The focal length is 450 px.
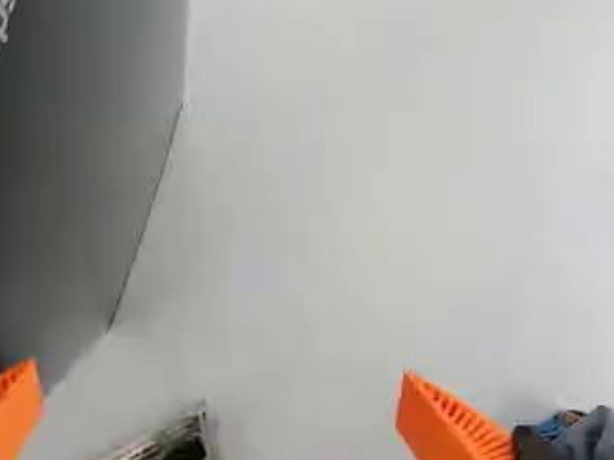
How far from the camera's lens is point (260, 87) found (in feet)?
3.128

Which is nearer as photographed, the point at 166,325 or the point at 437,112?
the point at 166,325

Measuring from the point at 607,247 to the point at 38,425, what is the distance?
1291 millimetres

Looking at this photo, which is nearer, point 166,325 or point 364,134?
point 166,325

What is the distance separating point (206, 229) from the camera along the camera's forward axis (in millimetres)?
876

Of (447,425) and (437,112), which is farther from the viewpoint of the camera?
(437,112)

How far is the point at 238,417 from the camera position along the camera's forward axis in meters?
0.867

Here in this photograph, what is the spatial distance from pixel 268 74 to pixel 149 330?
568 millimetres

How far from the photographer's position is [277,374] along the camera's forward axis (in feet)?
2.941

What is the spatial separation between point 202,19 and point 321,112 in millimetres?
300

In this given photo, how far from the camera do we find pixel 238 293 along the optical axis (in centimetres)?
88.4

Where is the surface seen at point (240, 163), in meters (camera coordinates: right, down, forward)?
(-0.136, -0.131, 0.918)

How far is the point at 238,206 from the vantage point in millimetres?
904

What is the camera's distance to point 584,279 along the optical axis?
115.1 cm

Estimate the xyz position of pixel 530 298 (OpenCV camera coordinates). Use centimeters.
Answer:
(49.0, 16.1, 110.7)

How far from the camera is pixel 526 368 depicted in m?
1.093

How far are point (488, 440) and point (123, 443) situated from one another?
2.724 ft
